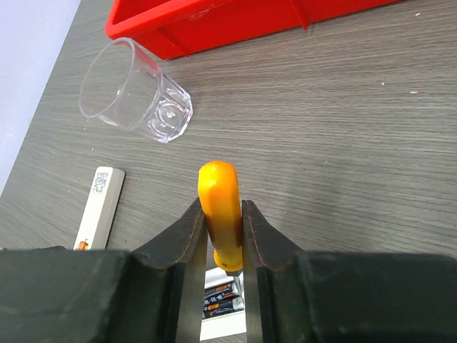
Query: Need to know the nearer one: the white remote or the orange-handled screwdriver. Format: JSON
Result: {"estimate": "orange-handled screwdriver"}
Query: Estimate the orange-handled screwdriver's real width, not how big it looks in the image. [inches] Format: JSON
Result: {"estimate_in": 0.6}
